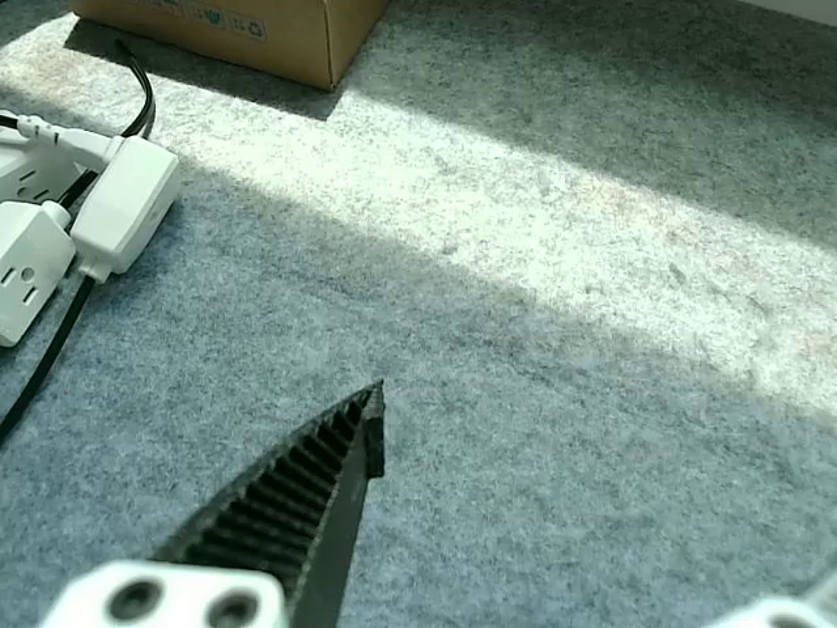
Pushing the white plug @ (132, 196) leftward: does that bring it nearer the image centre?
(1) no
(2) yes
Answer: (1) no
Is a leftward sweep from the image centre the one that risks meeting the white plug?
(1) yes
(2) no
Answer: (1) yes
